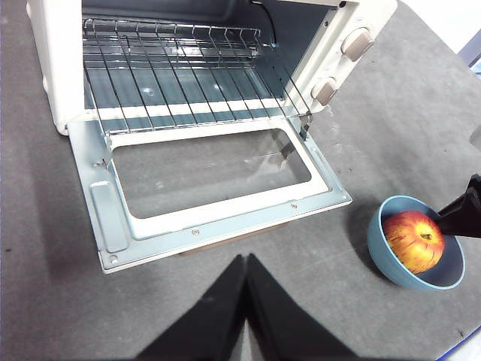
- How far must the arm move sideways so the gripper is aligned with the bowl at (383, 256), in centimetres?
- Around 16.0 cm right.
- How far into the scene is the bowl at (383, 256), counting from the camera, in centimetres?
- 40.2 cm.
